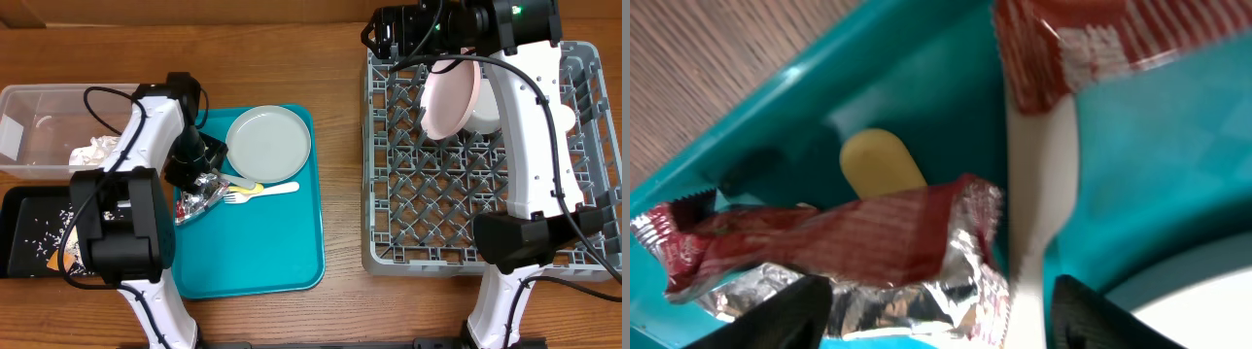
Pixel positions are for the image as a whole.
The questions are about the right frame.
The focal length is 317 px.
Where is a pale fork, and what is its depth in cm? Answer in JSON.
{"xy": [1043, 175], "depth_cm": 9.8}
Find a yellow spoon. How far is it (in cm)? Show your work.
Pixel: (880, 165)
Opposite edges: (858, 131), (893, 192)
Apparent span = √((893 − 858)² + (192 − 131)²) = 70 px
Real span ≈ 2.3 cm
Depth = focal length × real span / apparent span = 317 × 2.3 / 70 = 10.4 cm
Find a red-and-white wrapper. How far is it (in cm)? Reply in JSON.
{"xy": [848, 243], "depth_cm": 9.5}
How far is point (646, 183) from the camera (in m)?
0.134
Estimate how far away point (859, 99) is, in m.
0.098
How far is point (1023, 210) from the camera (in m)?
0.102
